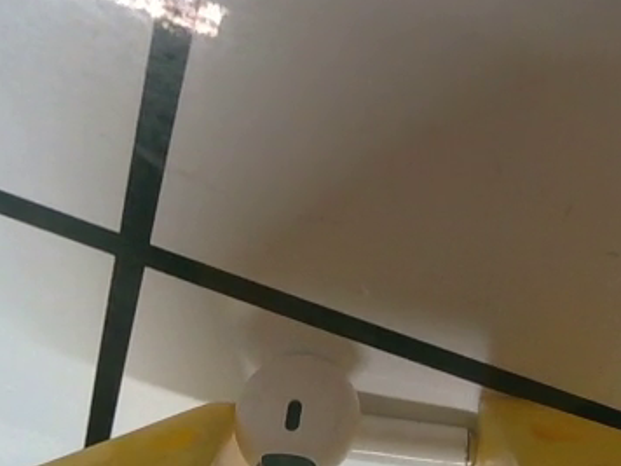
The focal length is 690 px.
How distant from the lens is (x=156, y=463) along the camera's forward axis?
7.6 centimetres

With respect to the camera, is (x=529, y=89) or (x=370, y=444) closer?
(x=529, y=89)

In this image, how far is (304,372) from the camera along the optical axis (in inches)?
3.55

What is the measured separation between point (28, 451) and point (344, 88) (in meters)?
0.09

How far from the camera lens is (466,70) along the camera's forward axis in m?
0.06

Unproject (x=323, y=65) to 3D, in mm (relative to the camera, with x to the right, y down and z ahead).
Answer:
(1, -16, 67)

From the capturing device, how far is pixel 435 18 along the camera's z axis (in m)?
0.06

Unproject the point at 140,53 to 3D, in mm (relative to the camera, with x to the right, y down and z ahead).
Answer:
(-17, -18, 70)

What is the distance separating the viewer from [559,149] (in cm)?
6.7

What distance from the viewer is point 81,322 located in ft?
0.32

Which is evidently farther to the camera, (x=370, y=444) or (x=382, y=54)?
(x=370, y=444)

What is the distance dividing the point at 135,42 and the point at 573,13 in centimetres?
4.2

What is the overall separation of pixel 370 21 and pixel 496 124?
0.053 feet

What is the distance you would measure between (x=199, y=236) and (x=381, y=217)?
0.073 ft

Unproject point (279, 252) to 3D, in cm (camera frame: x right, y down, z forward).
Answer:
(-0.4, 0.2, 8.2)

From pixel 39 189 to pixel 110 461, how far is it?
1.28 inches

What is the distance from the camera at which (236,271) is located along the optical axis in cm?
8.6

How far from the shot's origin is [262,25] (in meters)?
0.07

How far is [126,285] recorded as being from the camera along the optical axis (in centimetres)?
9.1
